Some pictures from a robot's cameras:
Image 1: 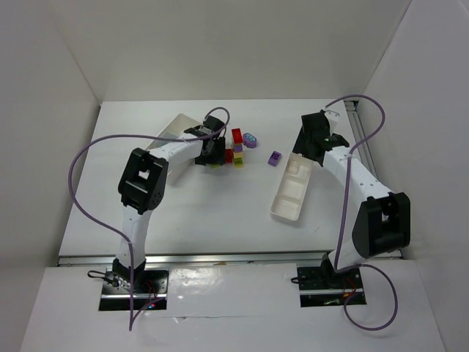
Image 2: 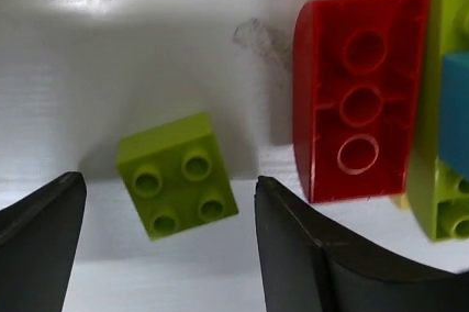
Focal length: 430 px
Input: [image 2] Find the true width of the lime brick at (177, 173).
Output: Around 3.1 cm.
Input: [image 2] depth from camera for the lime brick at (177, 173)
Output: Around 13.5 cm.
